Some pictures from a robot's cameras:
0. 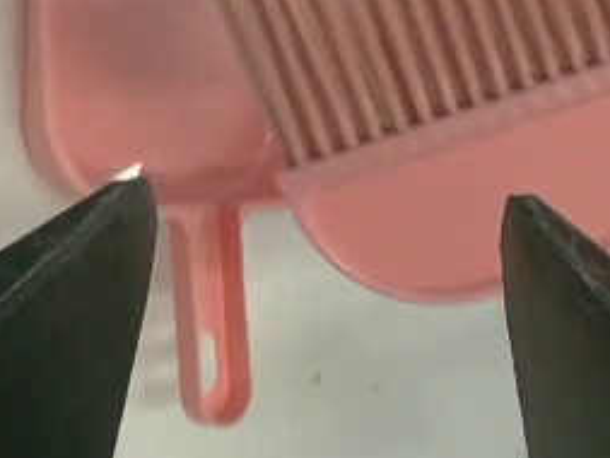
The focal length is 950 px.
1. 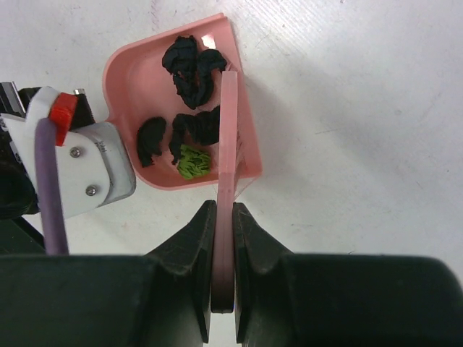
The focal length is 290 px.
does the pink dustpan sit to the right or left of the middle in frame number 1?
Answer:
left
